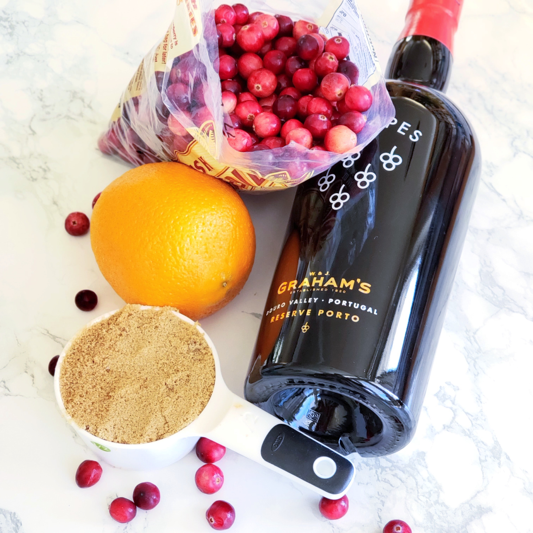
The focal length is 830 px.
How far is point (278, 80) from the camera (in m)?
0.46
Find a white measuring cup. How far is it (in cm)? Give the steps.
Position in the image: (228, 434)
Opposite edges: (56, 397), (352, 466)
Span in the image = sqrt((352 - 56)^2 + (466 - 397)^2) = 304 px
Real span: about 15.6 cm
Depth = focal length * real span / span in the image = 830 * 15.6 / 304 = 42.6 cm
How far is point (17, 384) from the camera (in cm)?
46.5
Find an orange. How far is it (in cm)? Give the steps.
Position in the image: (172, 239)
Opposite edges: (95, 204), (248, 272)
Span in the image = sqrt((248 - 95)^2 + (272 - 204)^2) = 167 px
Real span: about 8.9 cm
Depth = focal length * real span / span in the image = 830 * 8.9 / 167 = 44.2 cm
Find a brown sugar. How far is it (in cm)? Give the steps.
Position in the image: (137, 375)
Opposite edges: (61, 395), (212, 356)
Span in the image = sqrt((212 - 61)^2 + (395 - 356)^2) = 156 px
Real span: about 8.1 cm
Depth = focal length * real span / span in the image = 830 * 8.1 / 156 = 43.1 cm
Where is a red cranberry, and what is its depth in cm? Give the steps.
Position in the image: (340, 139)
Opposite edges: (324, 141), (356, 137)
Span in the image = sqrt((356 - 324)^2 + (141 - 137)^2) = 32 px
Real span: about 1.7 cm
Depth = focal length * real span / span in the image = 830 * 1.7 / 32 = 44.1 cm
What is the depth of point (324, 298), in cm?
42.0
